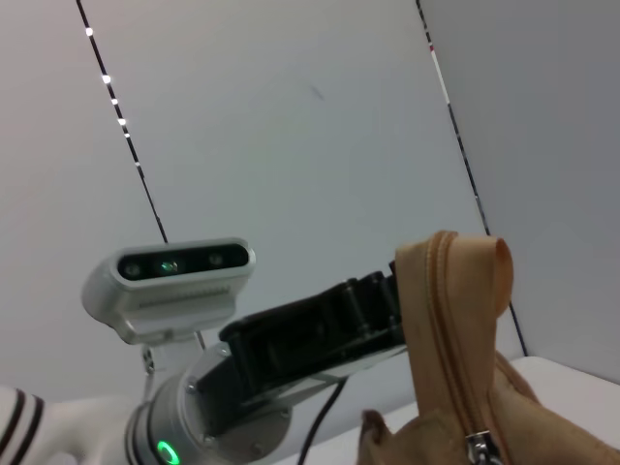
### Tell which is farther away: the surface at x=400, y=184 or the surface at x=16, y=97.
surface at x=400, y=184

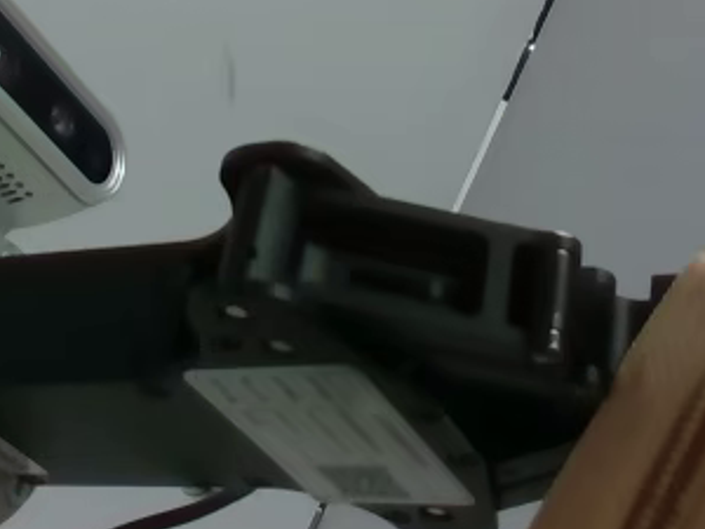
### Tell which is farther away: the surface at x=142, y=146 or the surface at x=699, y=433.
surface at x=142, y=146

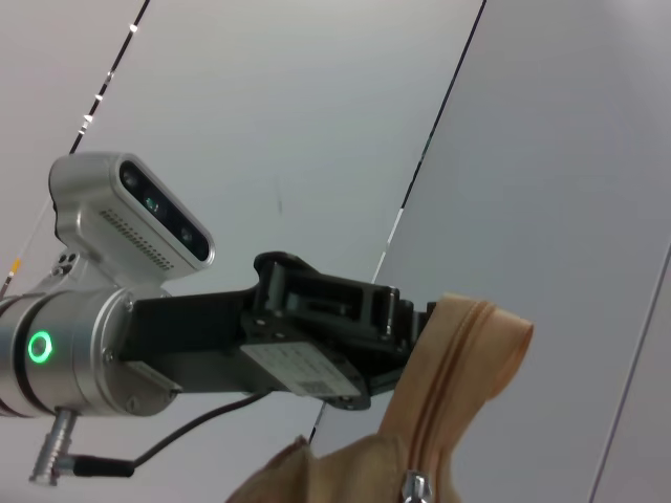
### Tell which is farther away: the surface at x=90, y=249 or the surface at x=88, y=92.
surface at x=88, y=92

